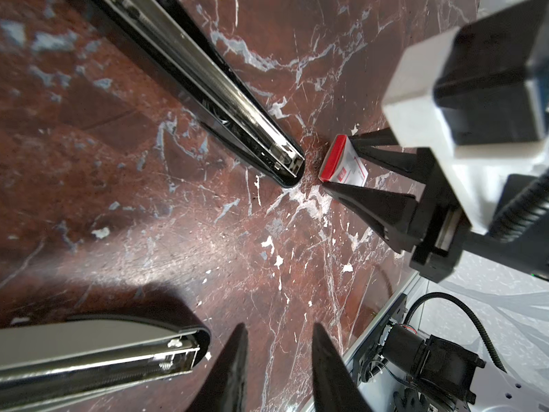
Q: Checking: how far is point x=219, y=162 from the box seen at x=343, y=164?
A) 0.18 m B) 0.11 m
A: B
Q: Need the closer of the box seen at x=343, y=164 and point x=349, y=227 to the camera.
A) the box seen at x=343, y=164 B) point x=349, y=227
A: A
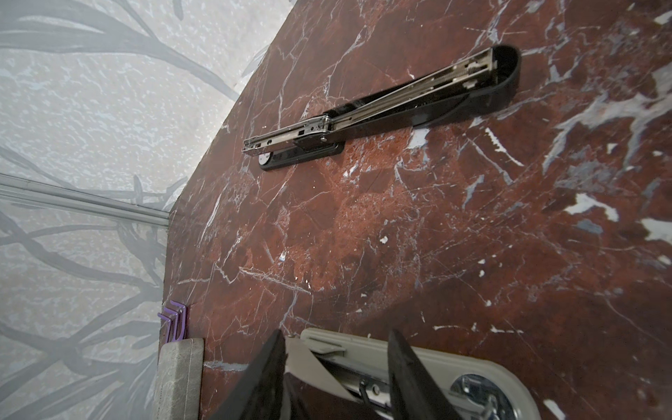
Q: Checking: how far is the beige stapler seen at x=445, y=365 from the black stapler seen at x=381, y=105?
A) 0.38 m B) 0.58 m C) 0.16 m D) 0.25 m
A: C
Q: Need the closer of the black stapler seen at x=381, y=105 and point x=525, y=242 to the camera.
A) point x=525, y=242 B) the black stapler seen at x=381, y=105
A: A
